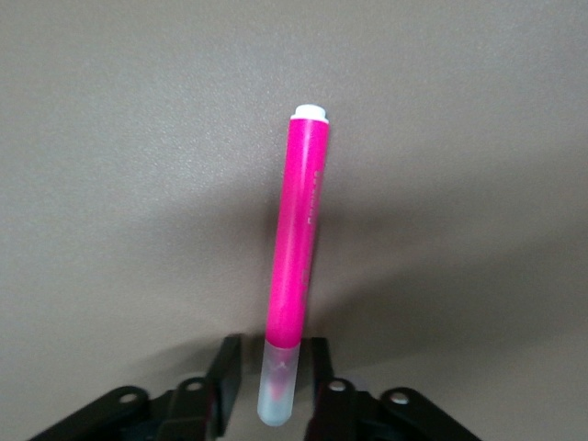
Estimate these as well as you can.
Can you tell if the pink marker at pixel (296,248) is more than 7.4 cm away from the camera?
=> Yep
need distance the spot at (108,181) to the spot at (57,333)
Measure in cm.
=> About 6.9 cm
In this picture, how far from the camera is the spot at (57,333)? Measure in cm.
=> About 15.0 cm
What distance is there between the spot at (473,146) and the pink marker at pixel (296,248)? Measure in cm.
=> About 8.4 cm
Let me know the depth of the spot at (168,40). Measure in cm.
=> About 13.5 cm
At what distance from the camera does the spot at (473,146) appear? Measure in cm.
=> About 14.5 cm
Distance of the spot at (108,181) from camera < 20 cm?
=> Yep
